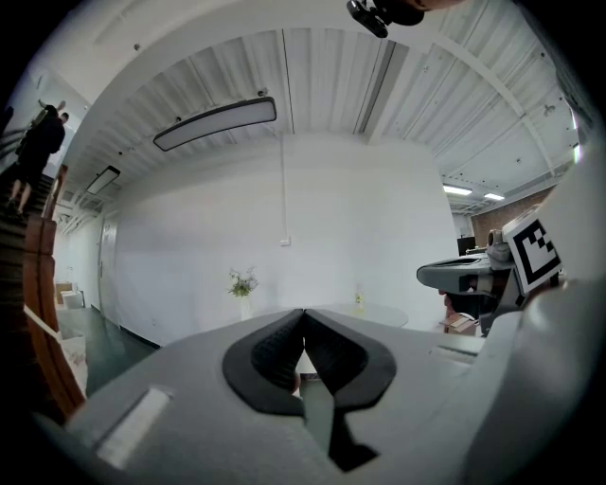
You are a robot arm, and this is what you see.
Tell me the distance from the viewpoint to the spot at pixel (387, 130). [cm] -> 138.9 cm
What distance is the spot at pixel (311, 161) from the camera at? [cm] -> 138.5 cm
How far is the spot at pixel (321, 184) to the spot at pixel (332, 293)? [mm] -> 1023 mm
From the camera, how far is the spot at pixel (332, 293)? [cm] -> 118.1 cm
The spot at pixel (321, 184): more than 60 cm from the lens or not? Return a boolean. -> True
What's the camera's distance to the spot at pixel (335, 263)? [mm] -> 1218 mm
